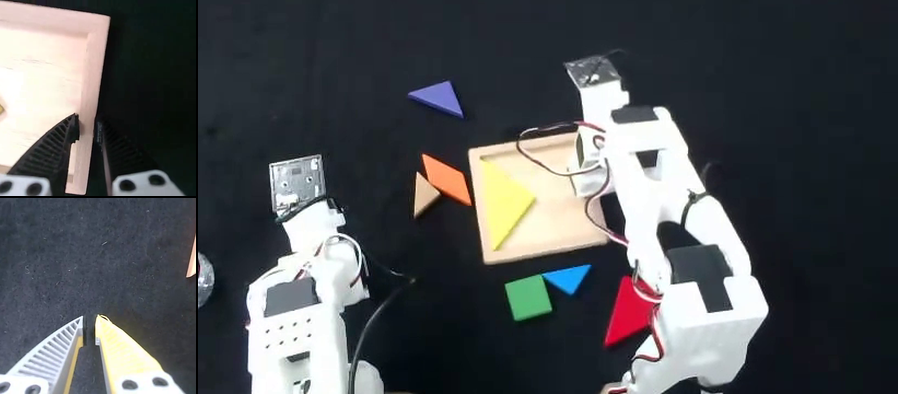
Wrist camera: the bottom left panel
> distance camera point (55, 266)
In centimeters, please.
14.3 centimeters
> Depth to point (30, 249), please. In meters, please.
0.143 meters
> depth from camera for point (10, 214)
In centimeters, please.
14.3 centimeters
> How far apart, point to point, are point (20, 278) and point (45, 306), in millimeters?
29 millimeters
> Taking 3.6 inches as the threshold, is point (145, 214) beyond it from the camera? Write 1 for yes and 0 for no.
1
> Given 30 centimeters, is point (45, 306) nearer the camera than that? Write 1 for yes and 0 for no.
1
